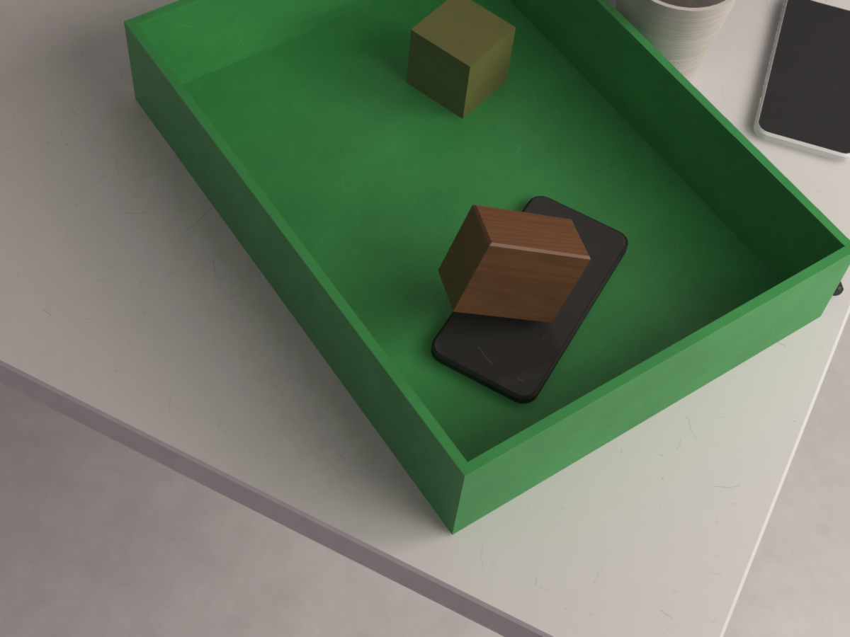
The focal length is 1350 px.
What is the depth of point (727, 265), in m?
0.913
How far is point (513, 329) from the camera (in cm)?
86.1
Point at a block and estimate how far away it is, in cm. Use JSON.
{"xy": [513, 264], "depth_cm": 80.9}
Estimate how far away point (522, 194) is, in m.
0.934
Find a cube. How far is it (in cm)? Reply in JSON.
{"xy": [460, 55], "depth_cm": 93.2}
